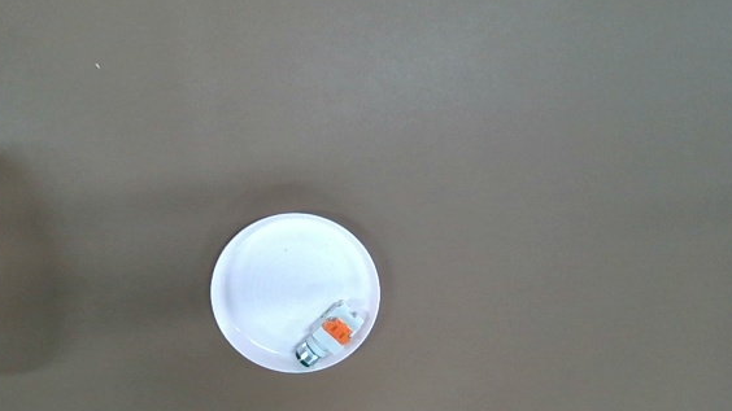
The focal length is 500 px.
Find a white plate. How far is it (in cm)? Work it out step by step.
Pixel: (295, 263)
Edge pixels: (212, 293), (379, 293)
Size in pixels = 379 - 212 = 167 px
Physical size ≈ 18.4 cm
Depth = focal length × physical size / size in pixels = 500 × 18.4 / 167 = 55.1 cm
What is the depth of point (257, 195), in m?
0.54
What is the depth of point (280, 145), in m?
0.53
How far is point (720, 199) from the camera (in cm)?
55.6
